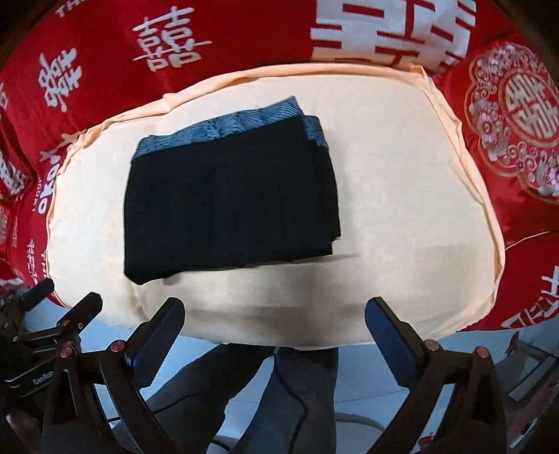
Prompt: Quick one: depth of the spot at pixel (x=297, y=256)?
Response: 12.1 in

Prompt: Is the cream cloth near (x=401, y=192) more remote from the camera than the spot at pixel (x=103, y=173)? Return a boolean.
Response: False

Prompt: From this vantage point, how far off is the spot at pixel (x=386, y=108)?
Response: 14.8 in

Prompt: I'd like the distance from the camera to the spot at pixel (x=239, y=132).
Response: 13.3 in

